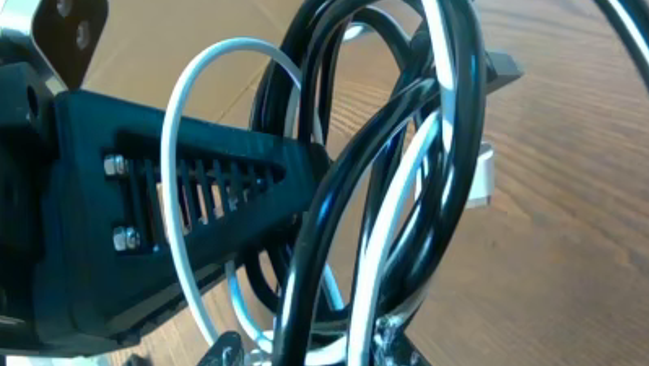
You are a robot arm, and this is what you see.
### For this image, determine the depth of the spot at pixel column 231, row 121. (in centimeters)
Maybe 94.9 cm.

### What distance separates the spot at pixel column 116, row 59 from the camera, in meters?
I'd say 0.873 m.

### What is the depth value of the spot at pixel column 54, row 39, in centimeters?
16.2 cm, roughly.

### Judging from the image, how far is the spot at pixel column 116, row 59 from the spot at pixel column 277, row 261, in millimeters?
Around 824 mm.

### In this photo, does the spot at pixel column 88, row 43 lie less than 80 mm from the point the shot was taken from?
No.

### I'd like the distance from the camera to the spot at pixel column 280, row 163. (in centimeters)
The spot at pixel column 280, row 163 sits about 15.5 cm away.

